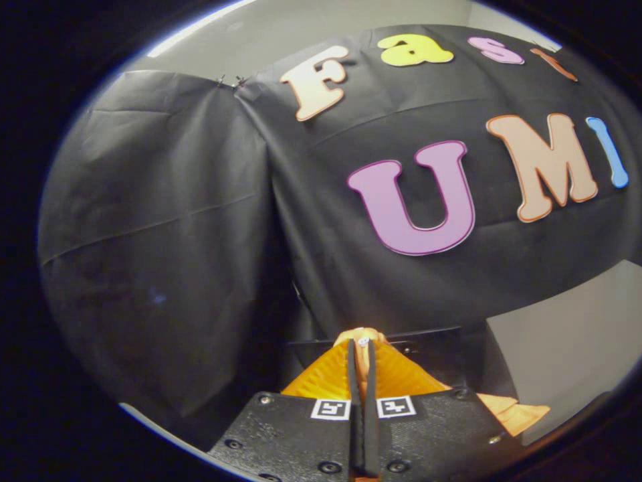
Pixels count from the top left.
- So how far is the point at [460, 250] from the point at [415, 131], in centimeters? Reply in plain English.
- ~37.0cm
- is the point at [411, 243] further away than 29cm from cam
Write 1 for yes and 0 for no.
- 1
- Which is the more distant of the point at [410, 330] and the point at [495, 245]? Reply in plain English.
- It's the point at [410, 330].
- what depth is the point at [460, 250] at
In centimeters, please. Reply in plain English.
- Somewhere near 47.1cm.
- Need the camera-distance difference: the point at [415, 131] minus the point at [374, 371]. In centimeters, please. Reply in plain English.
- Approximately 36.1cm.
